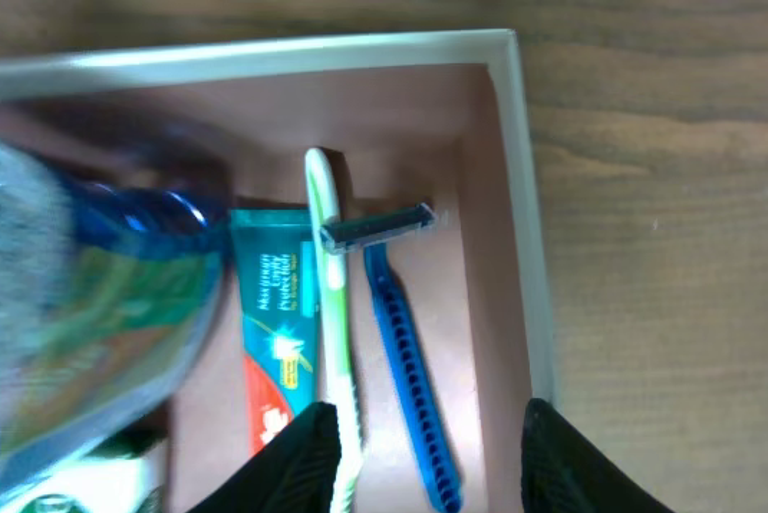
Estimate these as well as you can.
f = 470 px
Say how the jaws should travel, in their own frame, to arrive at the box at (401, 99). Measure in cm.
left: 0.4 centimeters; up: 5.6 centimeters; forward: 5.4 centimeters
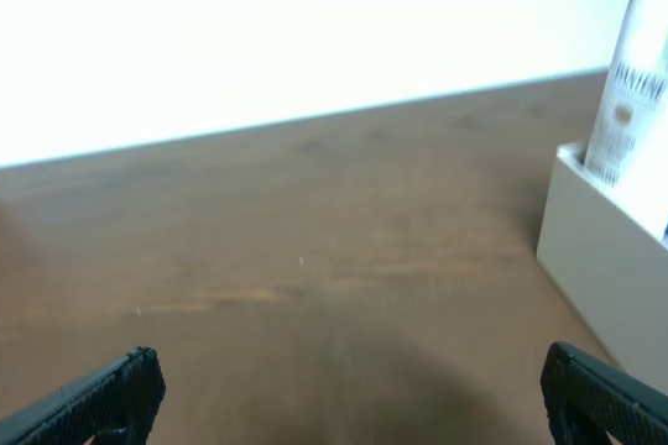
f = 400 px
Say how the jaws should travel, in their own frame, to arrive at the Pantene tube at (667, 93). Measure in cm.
right: 14.6 centimeters; up: 4.6 centimeters; forward: 11.5 centimeters
